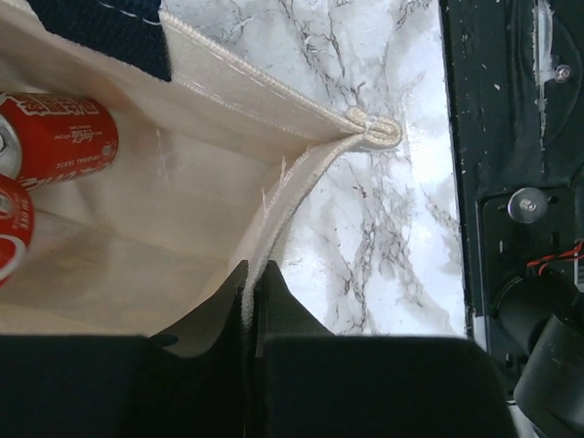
[request] Current distance from fingertips to the red cola can seen at 40,139? Reply in plain English.
[reply] Looks like 174 mm.
[request] What is the remaining forward travel for the fingers to reach the canvas bag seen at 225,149? Reply in plain English.
[reply] 173 mm along the approach axis.
[request] Would you say the canvas bag is left or right of the gripper? Reply in plain English.
[reply] Left for the canvas bag.
